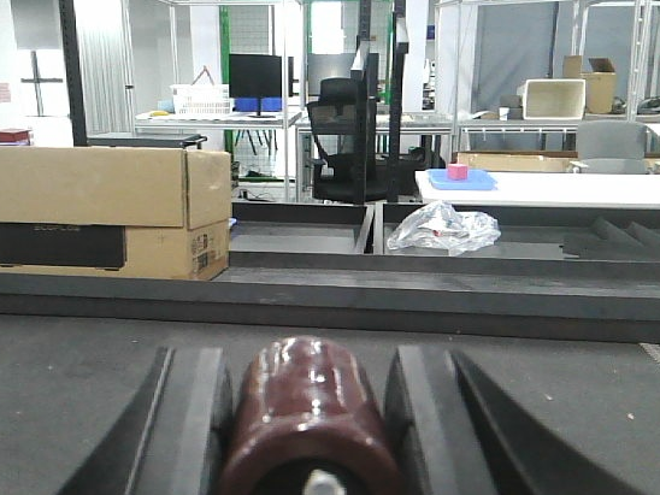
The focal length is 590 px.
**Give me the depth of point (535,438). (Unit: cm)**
around 8.2 cm

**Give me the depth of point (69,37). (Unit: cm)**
around 175.7 cm

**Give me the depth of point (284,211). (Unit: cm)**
around 180.3 cm

